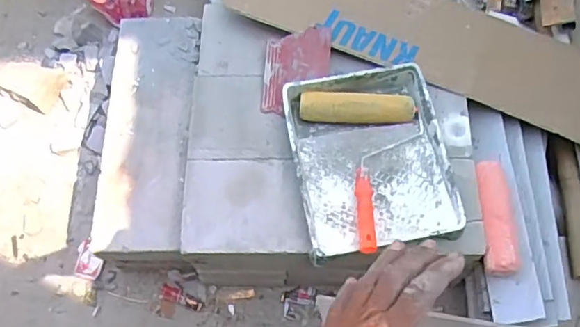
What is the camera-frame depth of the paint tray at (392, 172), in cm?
109.3
